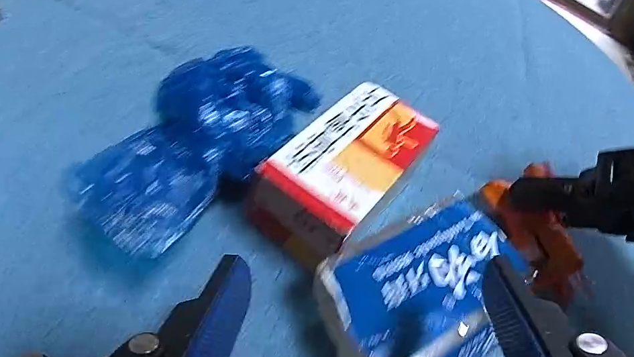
Suppose two grippers wait at opposite side edges of the image. Which one, left or right, has the shorter reach to the blue carton at (418, 299)?
A) left
B) right
B

Stitching this image onto the right end of a panorama, would the crumpled blue bag at (204, 138) sit nearer the stitch line than the far edge?
A) no
B) yes
B

